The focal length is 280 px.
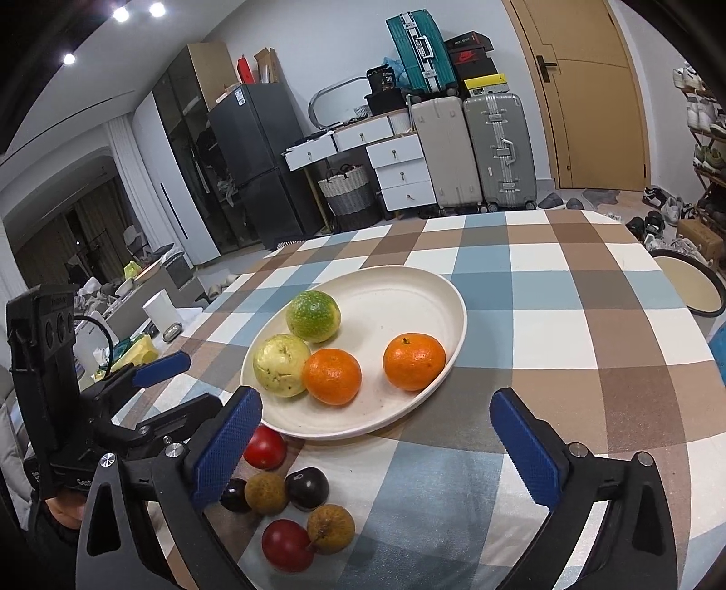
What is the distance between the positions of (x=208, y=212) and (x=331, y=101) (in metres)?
1.865

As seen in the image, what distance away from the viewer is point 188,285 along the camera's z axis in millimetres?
1652

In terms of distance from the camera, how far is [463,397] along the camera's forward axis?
0.188 metres

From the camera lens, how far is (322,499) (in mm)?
144

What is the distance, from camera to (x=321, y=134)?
183.0cm

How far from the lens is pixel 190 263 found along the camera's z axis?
3.260 meters

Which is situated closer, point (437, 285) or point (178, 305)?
point (437, 285)

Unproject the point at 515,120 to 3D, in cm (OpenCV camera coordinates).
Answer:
(83.8, -116.5, 122.3)

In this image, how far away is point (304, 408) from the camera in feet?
0.723

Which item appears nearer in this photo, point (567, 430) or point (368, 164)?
point (567, 430)

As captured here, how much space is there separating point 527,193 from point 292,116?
6.804ft

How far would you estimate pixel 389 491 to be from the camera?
148 mm

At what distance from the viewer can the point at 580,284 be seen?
233 mm

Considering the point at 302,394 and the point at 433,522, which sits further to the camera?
the point at 302,394

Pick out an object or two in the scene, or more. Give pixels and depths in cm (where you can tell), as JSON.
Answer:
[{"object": "cream plate", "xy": [409, 291], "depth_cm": 30.0}, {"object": "round stool", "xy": [688, 284]}]

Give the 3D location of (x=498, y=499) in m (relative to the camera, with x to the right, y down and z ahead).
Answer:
(0.070, 0.106, 0.121)

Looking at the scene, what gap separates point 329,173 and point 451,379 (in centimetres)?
232.4

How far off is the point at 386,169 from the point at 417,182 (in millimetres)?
239
